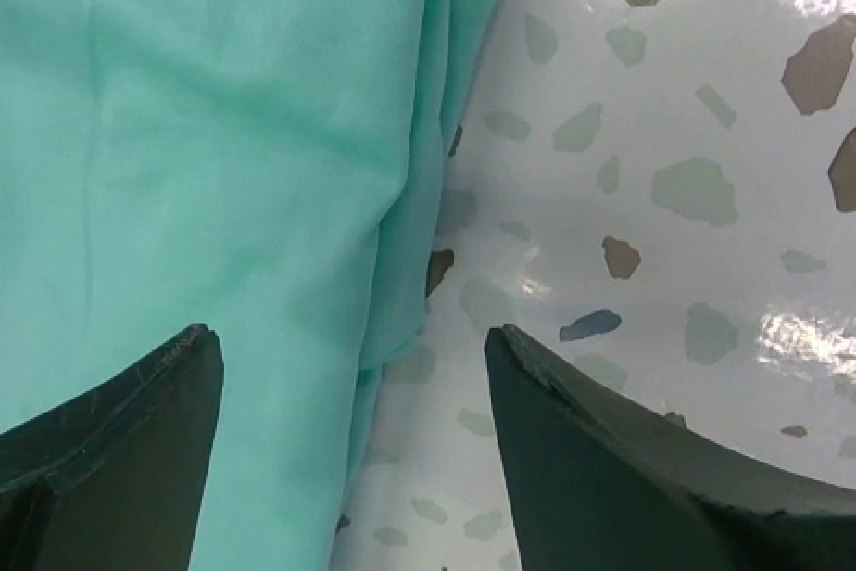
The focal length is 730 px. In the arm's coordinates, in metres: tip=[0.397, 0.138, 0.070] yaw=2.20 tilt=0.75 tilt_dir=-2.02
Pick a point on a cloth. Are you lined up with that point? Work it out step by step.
Cloth: pixel (93, 104)
Where the gripper would land if it went straight down: (418, 289)
Gap right in the picture ≈ -0.094 m
Gap up in the picture ≈ 0.046 m
Picture right, in the arm's axes = (cos(yaw), sin(yaw)) = (cos(2.20), sin(2.20)) = (-0.589, 0.808)
Picture up, in the arm's axes = (-sin(yaw), cos(yaw)) = (-0.808, -0.589)
Move = gap right * picture right + gap up * picture up = -0.094 * (-0.589, 0.808) + 0.046 * (-0.808, -0.589) = (0.018, -0.103) m
Target = tip + move = (0.397, 0.138) + (0.018, -0.103) = (0.415, 0.035) m
Length of the move = sqrt(0.018^2 + (-0.103)^2) = 0.105 m
Lined up (within 0.02 m)? 0.105 >= 0.02, so no
